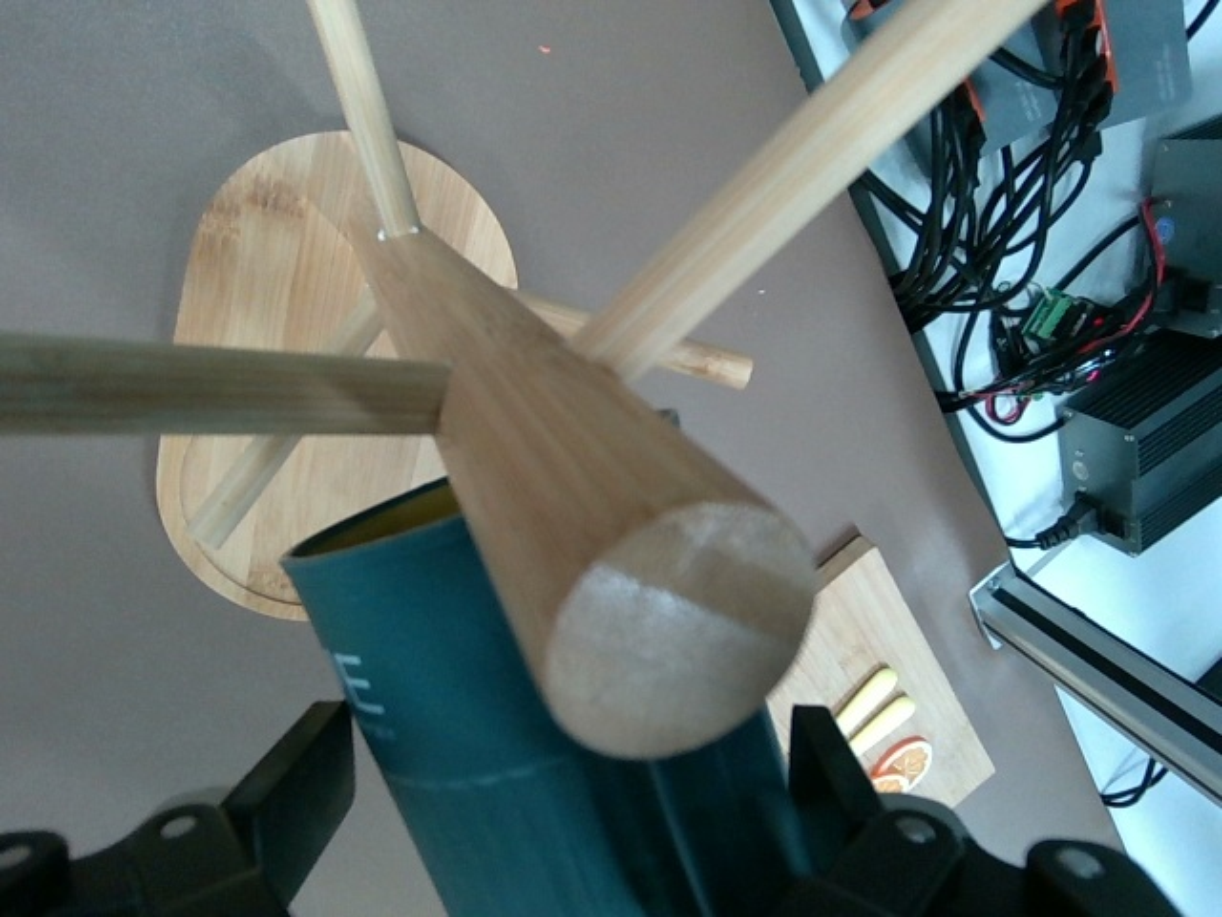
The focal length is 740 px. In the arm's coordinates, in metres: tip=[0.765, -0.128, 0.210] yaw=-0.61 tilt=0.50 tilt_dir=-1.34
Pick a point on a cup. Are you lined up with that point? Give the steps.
Cup: pixel (537, 767)
Spot straight below the gripper: (422, 440)
Error right in the image ≈ -0.017 m, ignoring height (the point only appears right of the landing spot because of the viewpoint)
Error up in the image ≈ 0.044 m, ignoring height (the point only appears below the landing spot because of the viewpoint)
Image right, in the arm's axes = (cos(yaw), sin(yaw)) = (cos(-0.61), sin(-0.61)) = (0.820, -0.573)
Image up, in the arm's axes = (-sin(yaw), cos(yaw)) = (0.573, 0.820)
Move = error right × image right + error up × image up = -0.017 × (0.820, -0.573) + 0.044 × (0.573, 0.820) = (0.011, 0.046) m
Target = tip + move = (0.765, -0.128) + (0.011, 0.046) = (0.776, -0.082) m
Distance to move = √(0.011² + 0.046²) = 0.047 m
Lined up (within 0.02 m)? 0.047 ≥ 0.02, so no
